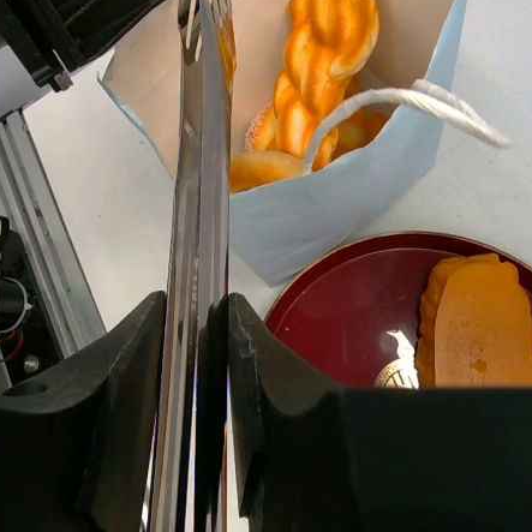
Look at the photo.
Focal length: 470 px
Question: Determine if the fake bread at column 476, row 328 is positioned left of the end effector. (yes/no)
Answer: no

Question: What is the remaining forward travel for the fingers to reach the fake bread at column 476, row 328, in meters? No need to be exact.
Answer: About 0.12 m, forward only.

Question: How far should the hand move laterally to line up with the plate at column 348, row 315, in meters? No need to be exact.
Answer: Just about 0.14 m right.

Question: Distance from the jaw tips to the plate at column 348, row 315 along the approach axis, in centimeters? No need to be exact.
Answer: I'd say 16 cm.

